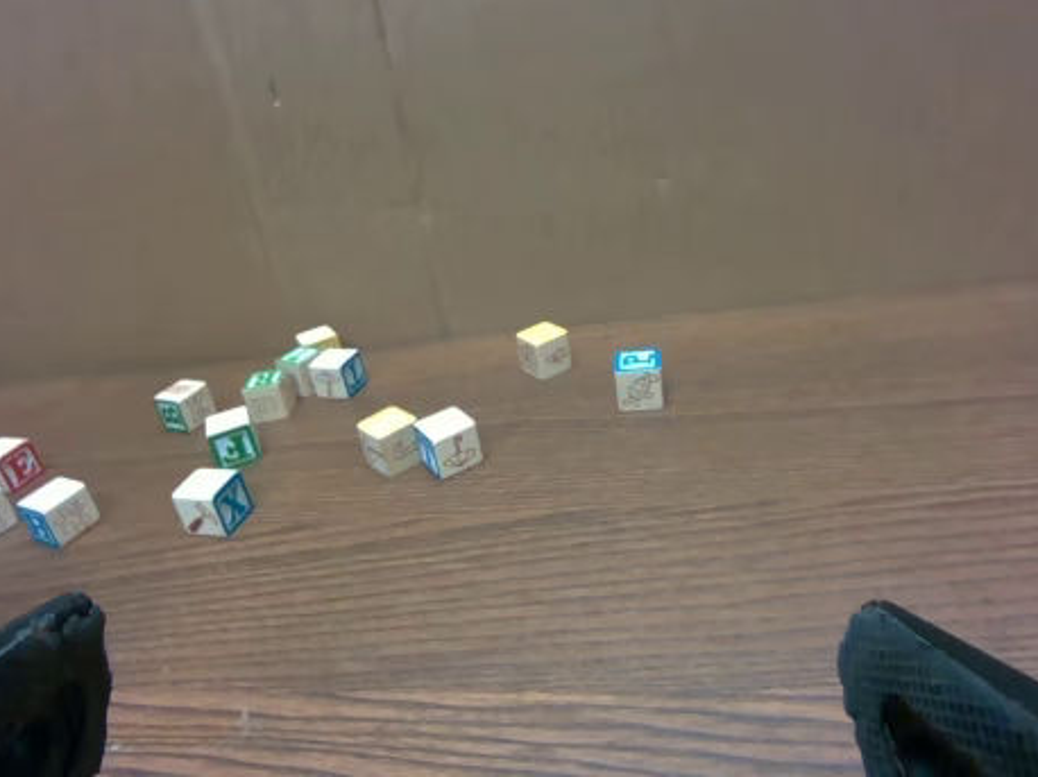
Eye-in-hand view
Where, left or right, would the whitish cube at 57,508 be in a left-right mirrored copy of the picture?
Right

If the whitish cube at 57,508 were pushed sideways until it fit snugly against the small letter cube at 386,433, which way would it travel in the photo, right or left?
Right

